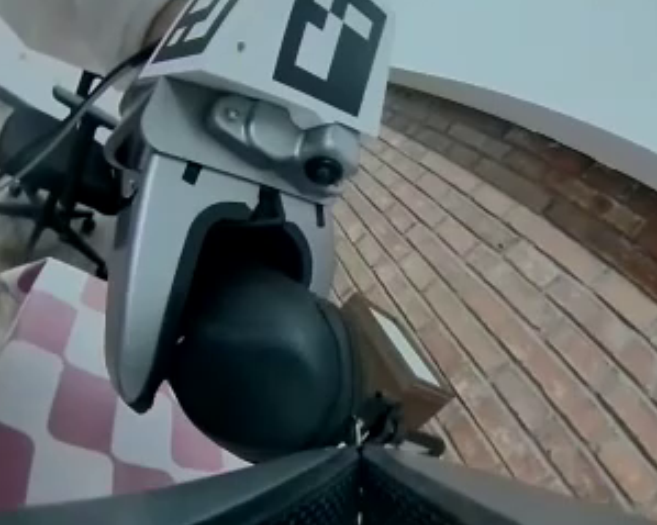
How far into the scene is the case seen at (253, 354), counting from the camera?
A) 6.5 centimetres
B) 11.0 centimetres
C) 18.8 centimetres
D) 3.8 centimetres
Answer: B
distance camera the spot at (449, 449)
A) 23.7 centimetres
B) 49.5 centimetres
Answer: B
What's the depth to the spot at (541, 137)?
A) 132.4 centimetres
B) 272.9 centimetres
C) 64.2 centimetres
Answer: C
The spot at (335, 374) vs the spot at (649, 113): is the first one nearer the camera?
A) Yes
B) No
Answer: A
Measure how far the case seen at (253, 354) and the spot at (649, 113) are from each other.
A) 119.8 centimetres
B) 33.2 centimetres
C) 63.1 centimetres
Answer: C
